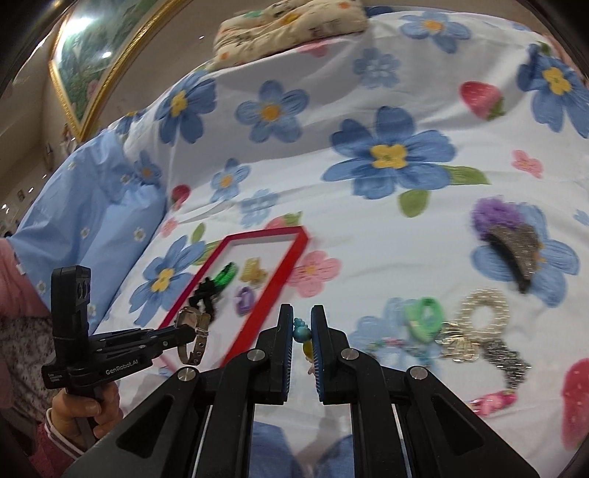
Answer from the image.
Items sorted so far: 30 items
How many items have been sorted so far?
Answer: 30 items
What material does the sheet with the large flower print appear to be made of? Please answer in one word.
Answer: Fabric
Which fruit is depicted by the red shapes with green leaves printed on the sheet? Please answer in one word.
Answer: Strawberry
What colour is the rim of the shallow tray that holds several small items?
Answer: Red
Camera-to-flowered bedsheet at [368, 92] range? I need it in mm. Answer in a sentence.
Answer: The estimated depth of the flowered bedsheet at [368, 92] from the camera is 396 millimetres.
